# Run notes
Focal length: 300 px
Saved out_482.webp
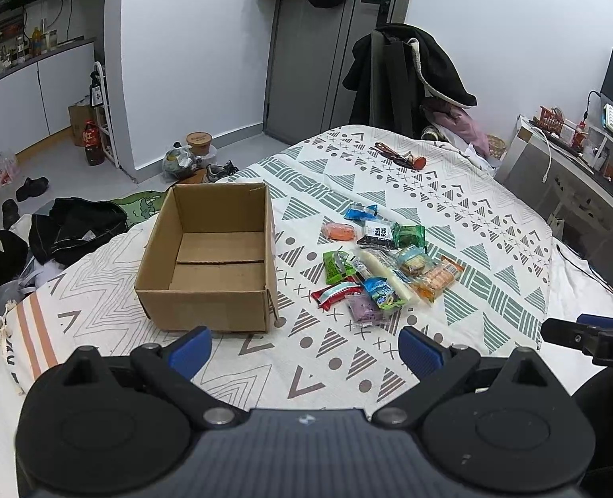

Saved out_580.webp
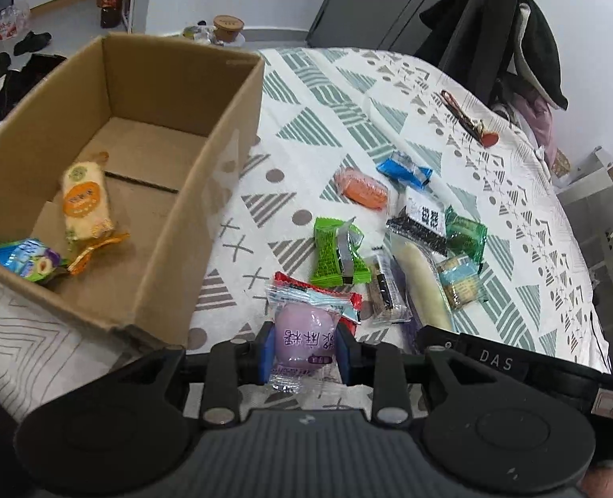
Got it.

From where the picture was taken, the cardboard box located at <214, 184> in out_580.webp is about 15.4 centimetres away.
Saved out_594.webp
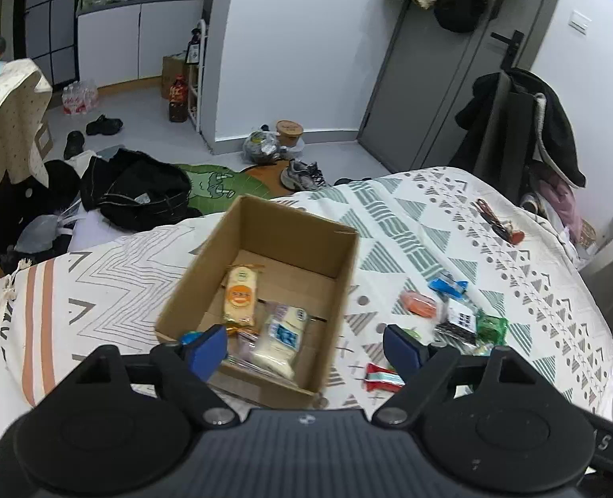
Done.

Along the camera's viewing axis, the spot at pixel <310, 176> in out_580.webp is 27.7 centimetres out.
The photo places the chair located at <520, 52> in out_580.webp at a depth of 48.8 centimetres.
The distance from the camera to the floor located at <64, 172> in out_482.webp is 131.5 centimetres.
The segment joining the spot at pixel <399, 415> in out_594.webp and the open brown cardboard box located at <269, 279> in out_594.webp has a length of 33.3 centimetres.
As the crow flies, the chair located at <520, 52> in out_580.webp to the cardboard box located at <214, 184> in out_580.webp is 84.3 centimetres.
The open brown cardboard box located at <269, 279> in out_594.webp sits 38.4 centimetres from the camera.
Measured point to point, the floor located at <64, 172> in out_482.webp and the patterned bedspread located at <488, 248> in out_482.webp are 207.6 centimetres apart.
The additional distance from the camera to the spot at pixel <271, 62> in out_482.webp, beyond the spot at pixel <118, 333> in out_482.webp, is 121.4 centimetres.
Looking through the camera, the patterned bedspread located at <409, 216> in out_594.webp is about 54.6 centimetres away.
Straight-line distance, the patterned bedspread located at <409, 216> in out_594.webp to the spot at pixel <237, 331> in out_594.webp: 39.2 centimetres.
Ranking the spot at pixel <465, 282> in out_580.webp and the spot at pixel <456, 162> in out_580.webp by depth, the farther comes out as the spot at pixel <456, 162> in out_580.webp.
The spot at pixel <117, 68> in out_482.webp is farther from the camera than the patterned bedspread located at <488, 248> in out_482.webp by 39.0 centimetres.
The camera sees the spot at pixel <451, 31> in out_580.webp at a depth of 60.0 centimetres.
